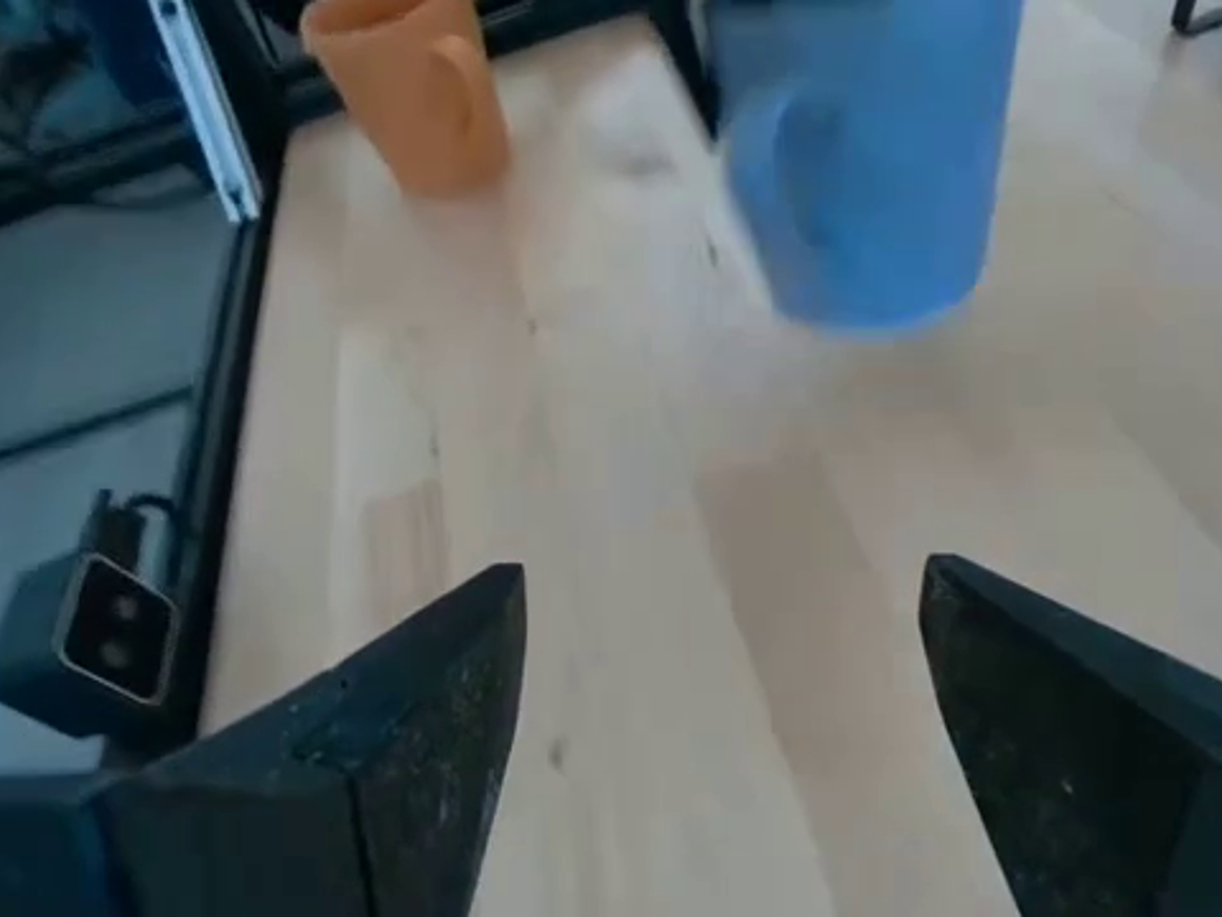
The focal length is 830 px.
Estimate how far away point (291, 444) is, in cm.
36.8
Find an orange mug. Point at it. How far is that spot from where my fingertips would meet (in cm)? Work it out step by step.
Where the fingertips would meet: at (727, 602), depth ≈ 10.9 cm
Orange mug: at (398, 49), depth ≈ 39.3 cm
Ahead = object depth - fingertip depth = 39.3 - 10.9 = 28.4 cm
Right of the fingertips ≈ -12.9 cm
Down from the fingertips ≈ -21.4 cm
Distance = sqrt(ahead^2 + right^2 + down^2) = sqrt(28.4^2 + (-12.9)^2 + (-21.4)^2) = 37.8 cm
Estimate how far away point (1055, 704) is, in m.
0.08
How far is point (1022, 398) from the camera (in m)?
0.29
